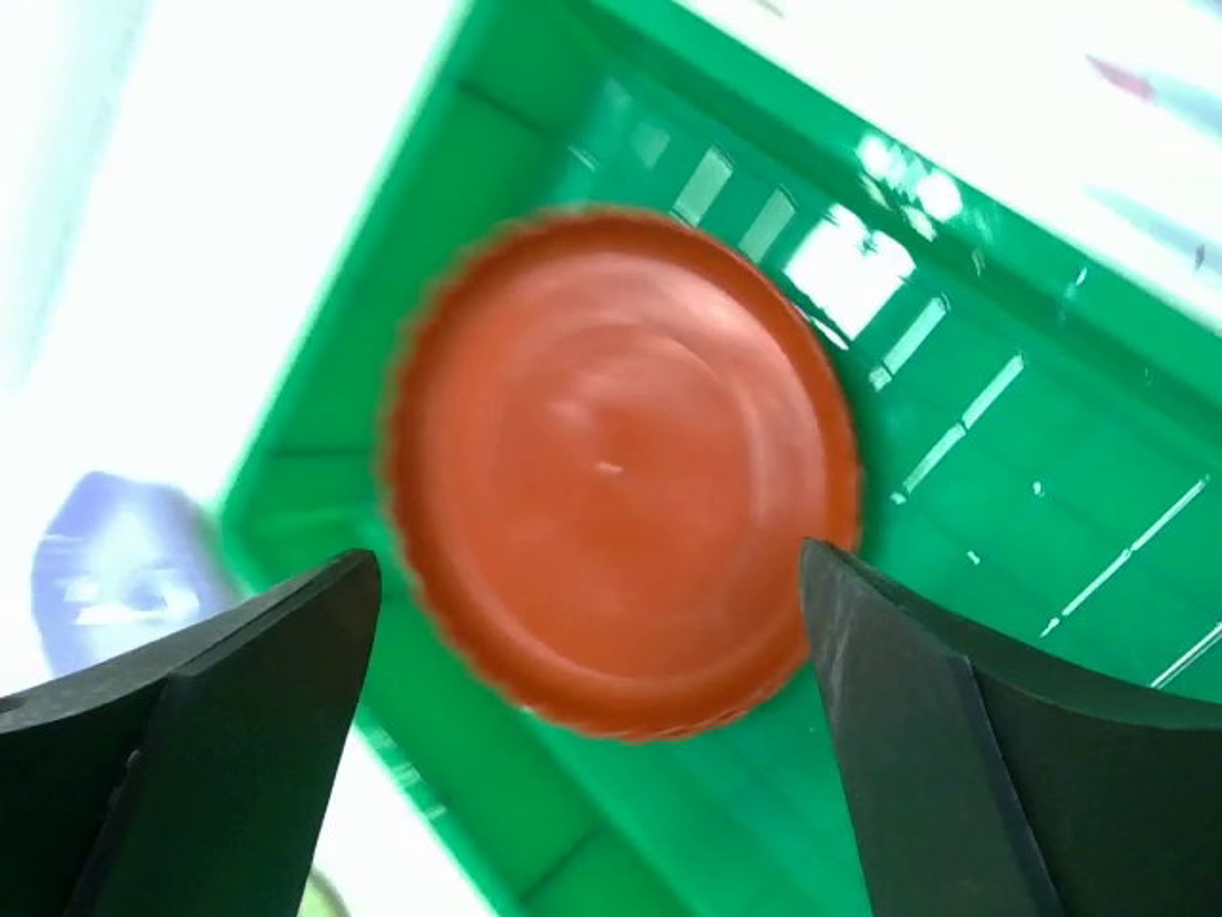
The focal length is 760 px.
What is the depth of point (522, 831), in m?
0.254
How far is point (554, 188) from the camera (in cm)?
27.6
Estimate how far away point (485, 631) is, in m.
0.279
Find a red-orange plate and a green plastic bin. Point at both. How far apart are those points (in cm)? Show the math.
Red-orange plate: pixel (621, 449), depth ≈ 26.2 cm
Green plastic bin: pixel (1037, 400), depth ≈ 20.8 cm
Gap across the image ≈ 11.6 cm
Depth gap = 26.2 - 20.8 = 5.4 cm
Distance = sqrt(gap across the image^2 + depth gap^2) = sqrt(11.6^2 + 5.4^2) = 12.8 cm
